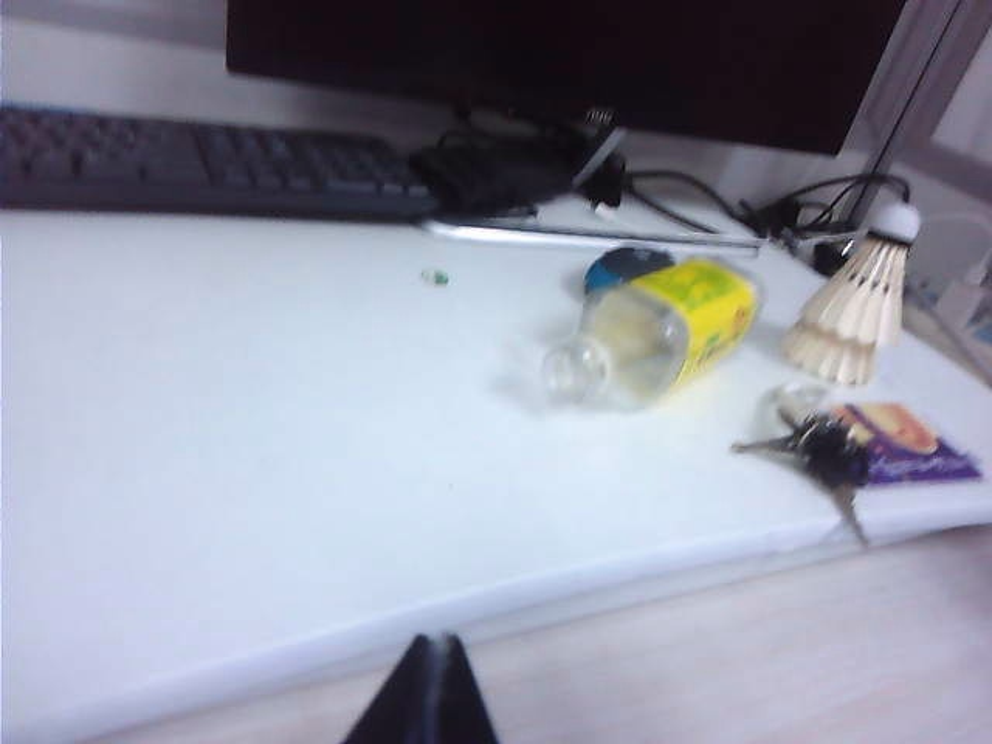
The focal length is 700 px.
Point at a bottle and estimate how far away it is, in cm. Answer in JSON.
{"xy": [656, 329], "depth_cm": 35.3}
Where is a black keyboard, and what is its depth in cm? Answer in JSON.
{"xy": [64, 158], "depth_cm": 40.5}
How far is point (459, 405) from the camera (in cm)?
34.3
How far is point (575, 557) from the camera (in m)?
0.277
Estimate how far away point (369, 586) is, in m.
0.242
